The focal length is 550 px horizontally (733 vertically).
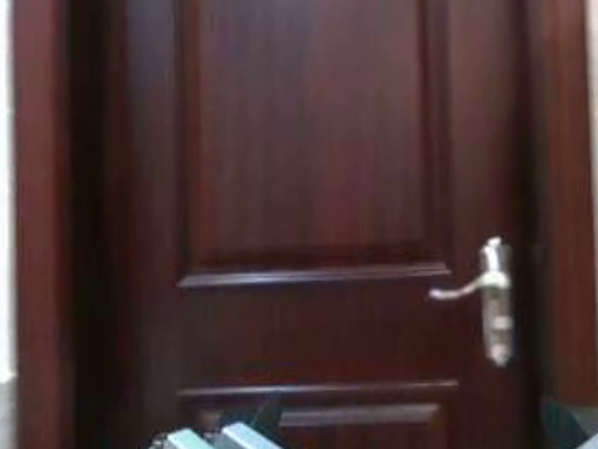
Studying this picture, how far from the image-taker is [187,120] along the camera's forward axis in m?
0.91

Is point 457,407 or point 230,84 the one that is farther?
point 230,84

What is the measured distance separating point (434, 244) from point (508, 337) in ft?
0.49

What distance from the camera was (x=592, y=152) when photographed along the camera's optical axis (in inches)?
26.93

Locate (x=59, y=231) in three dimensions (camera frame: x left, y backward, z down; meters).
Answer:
(0.328, -0.827, 0.007)

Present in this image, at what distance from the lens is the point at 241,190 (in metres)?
0.89

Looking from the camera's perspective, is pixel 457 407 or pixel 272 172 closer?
pixel 457 407

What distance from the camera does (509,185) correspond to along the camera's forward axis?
0.80m

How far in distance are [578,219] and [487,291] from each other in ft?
0.52

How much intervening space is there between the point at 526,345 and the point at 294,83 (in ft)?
1.52

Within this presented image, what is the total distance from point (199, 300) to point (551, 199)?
1.778 feet

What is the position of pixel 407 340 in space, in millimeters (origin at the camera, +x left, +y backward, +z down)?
(-166, -826, 133)

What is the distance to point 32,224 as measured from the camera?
32.53 inches

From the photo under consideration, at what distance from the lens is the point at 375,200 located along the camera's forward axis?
847 mm

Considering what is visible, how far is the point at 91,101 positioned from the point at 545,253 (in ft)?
2.26

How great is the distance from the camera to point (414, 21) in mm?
844

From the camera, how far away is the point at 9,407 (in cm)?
83.0

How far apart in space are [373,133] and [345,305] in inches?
8.03

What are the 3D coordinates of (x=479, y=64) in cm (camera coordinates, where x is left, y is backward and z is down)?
(-27.8, -81.8, -18.5)

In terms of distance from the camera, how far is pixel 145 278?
2.998 ft

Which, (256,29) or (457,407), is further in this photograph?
(256,29)
